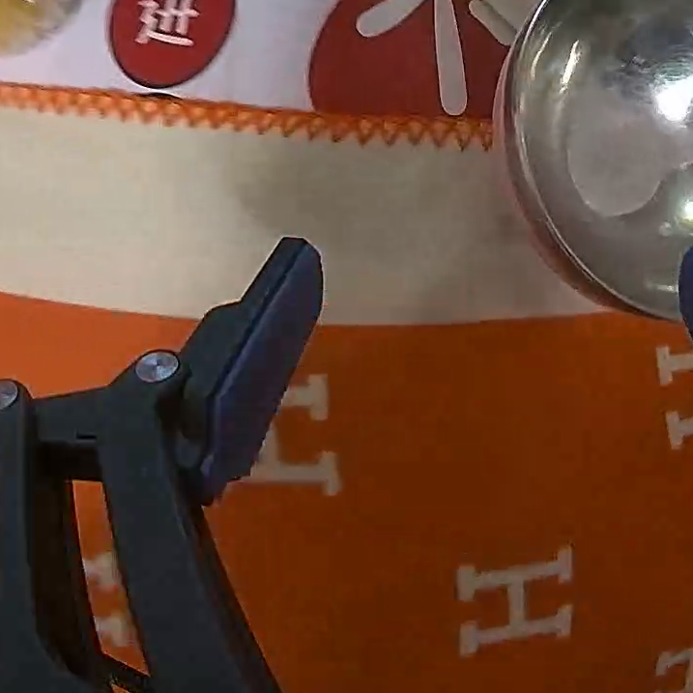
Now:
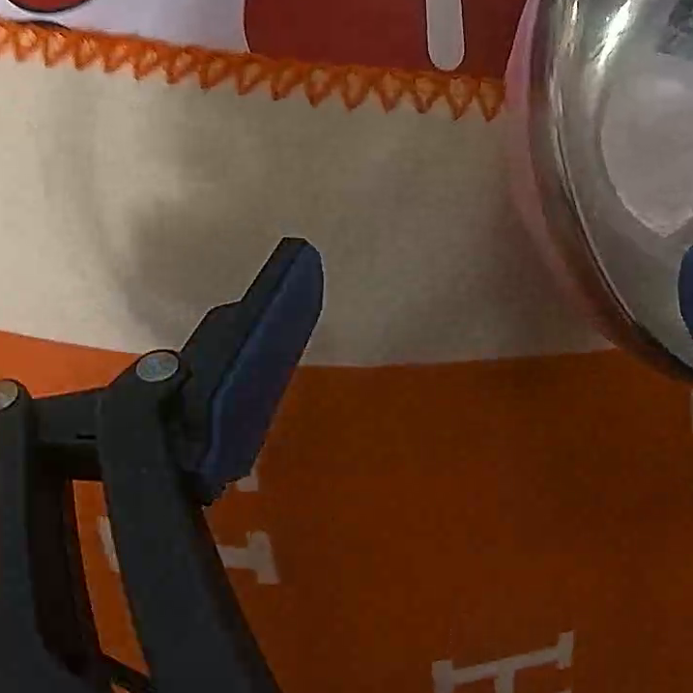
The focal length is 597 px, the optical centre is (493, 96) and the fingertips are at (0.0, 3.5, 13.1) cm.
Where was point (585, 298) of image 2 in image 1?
[567, 274]
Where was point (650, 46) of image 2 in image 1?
[600, 88]
